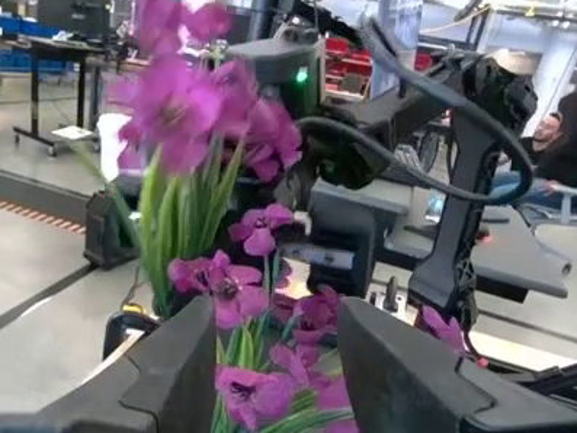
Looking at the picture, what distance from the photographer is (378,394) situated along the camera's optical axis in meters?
0.08

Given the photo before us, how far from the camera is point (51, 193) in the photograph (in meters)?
3.23

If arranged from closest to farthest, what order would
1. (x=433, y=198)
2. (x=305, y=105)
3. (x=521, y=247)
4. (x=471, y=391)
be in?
(x=471, y=391), (x=305, y=105), (x=521, y=247), (x=433, y=198)

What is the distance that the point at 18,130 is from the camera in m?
4.35

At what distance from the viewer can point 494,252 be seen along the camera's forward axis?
3.601 feet

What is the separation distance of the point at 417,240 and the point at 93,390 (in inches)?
41.44

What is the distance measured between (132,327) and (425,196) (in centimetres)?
95.1

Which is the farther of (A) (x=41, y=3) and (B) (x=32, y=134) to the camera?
(B) (x=32, y=134)

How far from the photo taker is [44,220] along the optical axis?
9.280 feet

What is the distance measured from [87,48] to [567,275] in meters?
4.33

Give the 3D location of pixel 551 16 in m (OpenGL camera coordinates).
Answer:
(2.856, 2.185, -5.547)

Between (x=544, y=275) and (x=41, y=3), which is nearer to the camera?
(x=544, y=275)

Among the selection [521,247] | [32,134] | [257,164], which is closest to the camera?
[257,164]

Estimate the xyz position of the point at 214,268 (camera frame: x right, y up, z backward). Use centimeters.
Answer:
(-4.1, -2.8, -25.4)

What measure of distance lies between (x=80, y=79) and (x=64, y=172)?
1.44 meters

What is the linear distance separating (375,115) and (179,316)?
0.37m

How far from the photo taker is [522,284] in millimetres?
978

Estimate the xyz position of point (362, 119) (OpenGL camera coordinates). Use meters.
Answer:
(0.062, 0.083, -0.419)

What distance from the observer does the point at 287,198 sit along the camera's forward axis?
31.8 cm

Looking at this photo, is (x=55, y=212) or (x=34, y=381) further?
(x=55, y=212)

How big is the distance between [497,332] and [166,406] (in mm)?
2987

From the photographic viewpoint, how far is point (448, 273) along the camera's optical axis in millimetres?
652

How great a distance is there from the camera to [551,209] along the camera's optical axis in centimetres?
369.0
